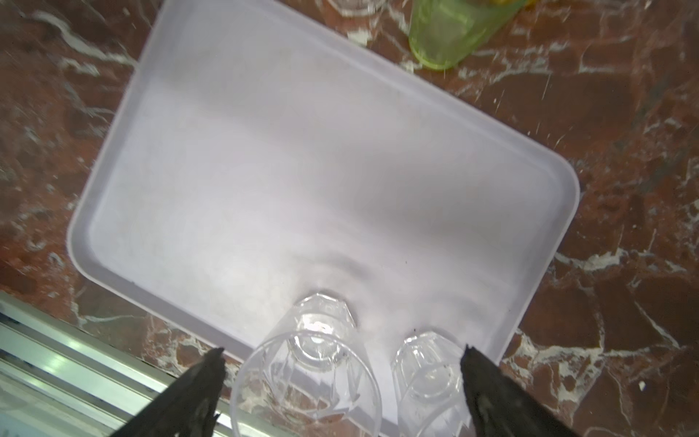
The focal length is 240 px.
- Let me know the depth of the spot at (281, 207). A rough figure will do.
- About 22 cm.
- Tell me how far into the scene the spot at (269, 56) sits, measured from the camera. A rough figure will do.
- About 22 cm.
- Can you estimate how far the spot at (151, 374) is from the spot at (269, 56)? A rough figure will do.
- About 29 cm.
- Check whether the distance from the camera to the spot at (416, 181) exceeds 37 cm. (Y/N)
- N.
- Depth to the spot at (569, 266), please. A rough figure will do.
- About 22 cm.
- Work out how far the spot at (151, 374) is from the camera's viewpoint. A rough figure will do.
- About 23 cm.
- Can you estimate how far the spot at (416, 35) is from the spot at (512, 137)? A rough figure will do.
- About 11 cm.
